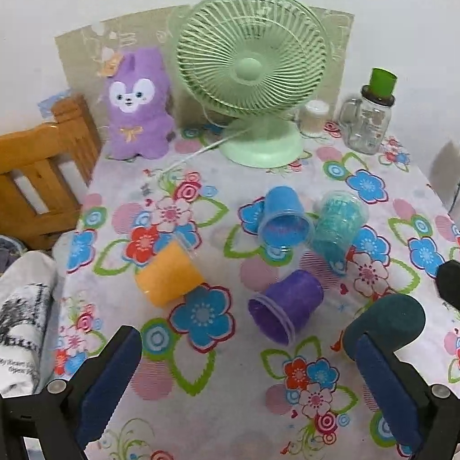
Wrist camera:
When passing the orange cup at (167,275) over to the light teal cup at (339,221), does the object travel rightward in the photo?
Yes.
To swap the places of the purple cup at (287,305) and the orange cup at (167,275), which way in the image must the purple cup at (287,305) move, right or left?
Left.
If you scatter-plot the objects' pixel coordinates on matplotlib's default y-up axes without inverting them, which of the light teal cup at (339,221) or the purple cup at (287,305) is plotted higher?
The purple cup.
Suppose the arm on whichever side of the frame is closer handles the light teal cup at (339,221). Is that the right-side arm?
Yes.
